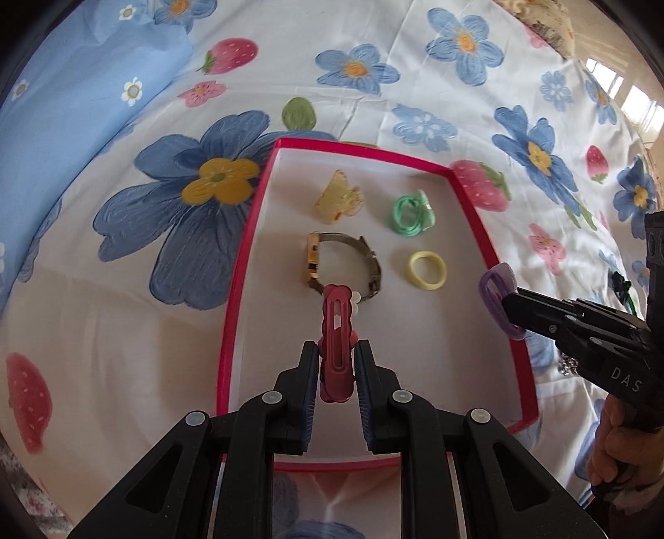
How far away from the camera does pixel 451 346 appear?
7.00 inches

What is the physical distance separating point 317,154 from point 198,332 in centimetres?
21.6

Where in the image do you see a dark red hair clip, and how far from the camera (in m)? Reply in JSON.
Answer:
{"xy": [337, 332], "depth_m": 0.124}

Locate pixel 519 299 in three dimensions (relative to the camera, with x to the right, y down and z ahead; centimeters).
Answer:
(11.2, 0.9, 12.7)

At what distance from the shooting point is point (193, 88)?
0.284 meters

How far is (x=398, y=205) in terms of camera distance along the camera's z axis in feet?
0.762

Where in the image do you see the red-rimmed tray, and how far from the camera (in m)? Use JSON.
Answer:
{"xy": [245, 265], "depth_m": 0.162}

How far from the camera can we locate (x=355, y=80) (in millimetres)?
328

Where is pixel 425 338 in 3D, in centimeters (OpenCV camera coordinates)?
(6.6, 4.0, 17.9)

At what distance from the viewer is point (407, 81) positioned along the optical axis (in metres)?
0.338

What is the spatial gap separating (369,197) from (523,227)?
0.723 feet

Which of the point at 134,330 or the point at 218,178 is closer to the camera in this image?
the point at 134,330

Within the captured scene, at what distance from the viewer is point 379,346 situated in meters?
0.172

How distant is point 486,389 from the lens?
6.36 inches

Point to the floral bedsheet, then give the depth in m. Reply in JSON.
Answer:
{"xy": [415, 75], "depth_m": 0.334}

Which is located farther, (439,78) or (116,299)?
(439,78)

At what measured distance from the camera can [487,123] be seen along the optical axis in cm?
37.0

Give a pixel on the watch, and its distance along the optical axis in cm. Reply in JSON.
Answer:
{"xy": [345, 265], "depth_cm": 19.9}

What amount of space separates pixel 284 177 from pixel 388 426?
236 millimetres

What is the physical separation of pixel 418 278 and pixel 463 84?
437 millimetres

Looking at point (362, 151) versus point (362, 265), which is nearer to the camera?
point (362, 265)
